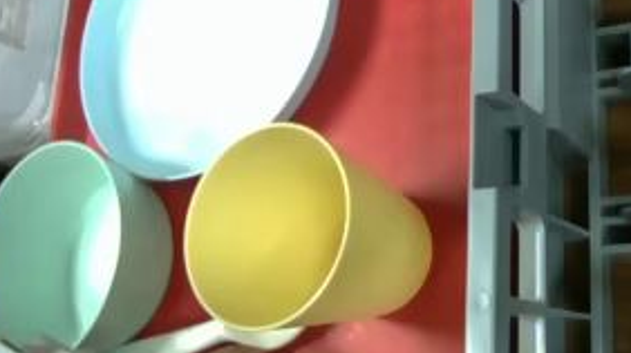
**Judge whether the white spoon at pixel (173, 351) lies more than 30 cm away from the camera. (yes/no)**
yes

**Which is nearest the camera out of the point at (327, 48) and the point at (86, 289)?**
point at (327, 48)

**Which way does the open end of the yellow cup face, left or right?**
It faces left.

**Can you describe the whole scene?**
Several pieces of tableware sit on a red surface, including a yellow cup on its side, a light green cup or bowl and a white or pale blue dish. A white utensil lies partly beneath the yellow cup, and a clear container is partly visible in the top left corner. A grey plastic structure with rectangular openings runs along the right side.

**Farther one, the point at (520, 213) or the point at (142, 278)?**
point at (142, 278)

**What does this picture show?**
It shows a yellow cup lying on its side on a red surface, with a green cup or bowl, a pale dish and a white utensil around it.

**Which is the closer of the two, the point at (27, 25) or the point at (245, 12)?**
point at (245, 12)

